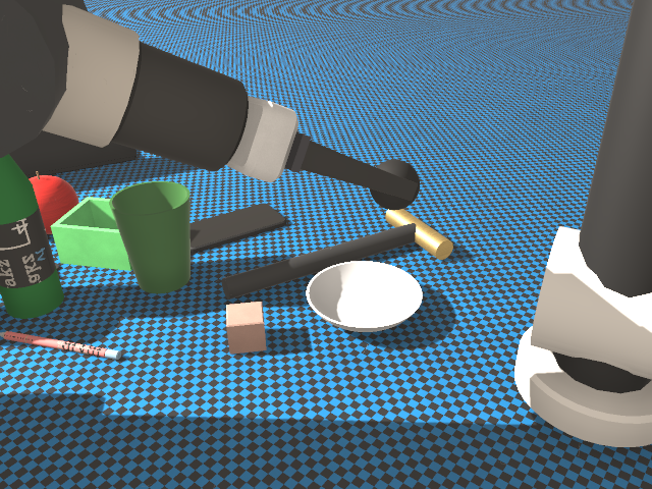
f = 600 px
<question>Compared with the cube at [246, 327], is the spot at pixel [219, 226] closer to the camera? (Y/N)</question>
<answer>N</answer>
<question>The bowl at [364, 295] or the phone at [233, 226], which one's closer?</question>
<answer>It looks like the bowl is nearer.</answer>
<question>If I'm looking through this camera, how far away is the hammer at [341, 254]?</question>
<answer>It's 719 mm away.</answer>
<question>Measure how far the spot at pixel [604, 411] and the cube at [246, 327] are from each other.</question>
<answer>That's roughly 320 mm.</answer>
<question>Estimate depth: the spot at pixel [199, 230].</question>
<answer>It's about 798 mm away.</answer>
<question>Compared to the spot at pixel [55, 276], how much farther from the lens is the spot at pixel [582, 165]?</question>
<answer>Approximately 328 mm.</answer>
